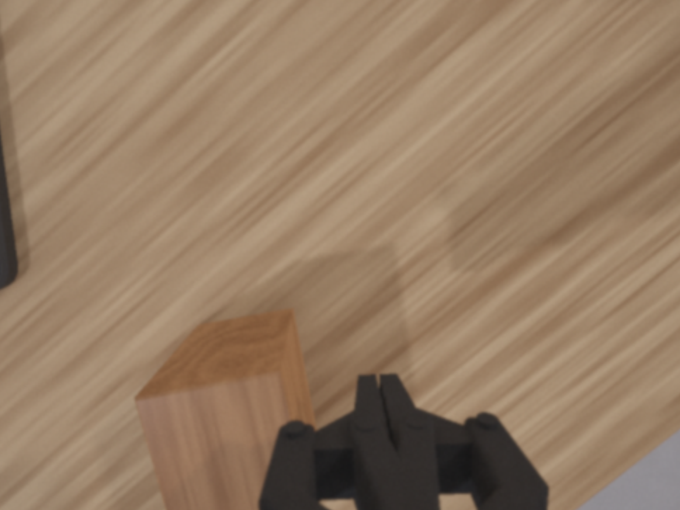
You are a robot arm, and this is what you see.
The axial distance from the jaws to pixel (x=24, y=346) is 5.4 cm.
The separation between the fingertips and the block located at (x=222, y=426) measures 4.5 cm.
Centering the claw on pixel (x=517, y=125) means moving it 6.4 cm to the right and 8.3 cm up.
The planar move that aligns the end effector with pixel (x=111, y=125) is 9.8 cm to the left and 8.2 cm up.
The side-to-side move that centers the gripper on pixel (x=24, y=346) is 14.2 cm to the left.
